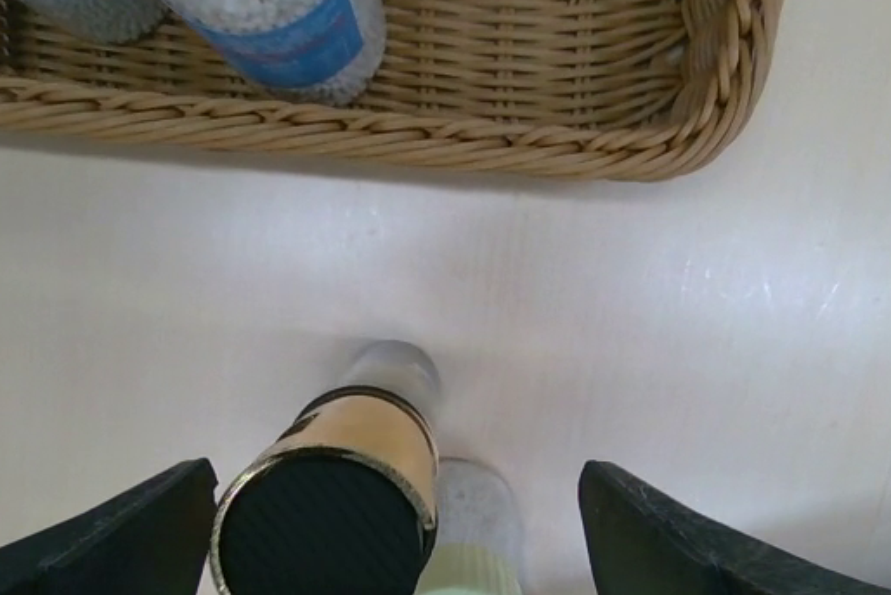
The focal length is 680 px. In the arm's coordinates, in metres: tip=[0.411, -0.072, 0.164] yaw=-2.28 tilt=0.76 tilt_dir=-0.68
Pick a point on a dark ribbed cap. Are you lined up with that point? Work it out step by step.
Dark ribbed cap: pixel (319, 550)
Spot straight below the gripper: (396, 473)
Offset right in the picture ≈ -0.013 m
Offset up in the picture ≈ -0.008 m
Picture right, in the arm's axes = (cos(yaw), sin(yaw)) = (cos(-2.28), sin(-2.28)) = (-0.651, -0.759)
Picture up, in the arm's axes = (-sin(yaw), cos(yaw)) = (0.759, -0.651)
Move = offset right · picture right + offset up · picture up = -0.013 · (-0.651, -0.759) + (-0.008) · (0.759, -0.651) = (0.002, 0.015) m
Target = tip + move = (0.411, -0.072) + (0.002, 0.015) = (0.413, -0.057) m
Length of the move = √(0.002² + 0.015²) = 0.015 m
Lined up (within 0.02 m)? 0.015 < 0.02, so yes
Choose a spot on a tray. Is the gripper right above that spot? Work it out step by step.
Tray: pixel (604, 77)
Spot straight below the gripper: (396, 473)
Offset right in the picture ≈ 0.073 m
Offset up in the picture ≈ 0.123 m
Picture right, in the arm's axes = (cos(yaw), sin(yaw)) = (cos(-2.28), sin(-2.28)) = (-0.651, -0.759)
Picture up, in the arm's axes = (-sin(yaw), cos(yaw)) = (0.759, -0.651)
Move = offset right · picture right + offset up · picture up = 0.073 · (-0.651, -0.759) + 0.123 · (0.759, -0.651) = (0.046, -0.135) m
Target = tip + move = (0.411, -0.072) + (0.046, -0.135) = (0.457, -0.207) m
Length of the move = √(0.046² + (-0.135)²) = 0.143 m
Lined up (within 0.02 m)? 0.143 ≥ 0.02, so no
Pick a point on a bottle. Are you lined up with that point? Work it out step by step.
Bottle: pixel (304, 35)
Spot straight below the gripper: (396, 473)
Offset right in the picture ≈ -0.027 m
Offset up in the picture ≈ 0.111 m
Picture right, in the arm's axes = (cos(yaw), sin(yaw)) = (cos(-2.28), sin(-2.28)) = (-0.651, -0.759)
Picture up, in the arm's axes = (-sin(yaw), cos(yaw)) = (0.759, -0.651)
Move = offset right · picture right + offset up · picture up = -0.027 · (-0.651, -0.759) + 0.111 · (0.759, -0.651) = (0.102, -0.052) m
Target = tip + move = (0.411, -0.072) + (0.102, -0.052) = (0.513, -0.124) m
Length of the move = √(0.102² + (-0.052)²) = 0.114 m
Lined up (within 0.02 m)? 0.114 ≥ 0.02, so no
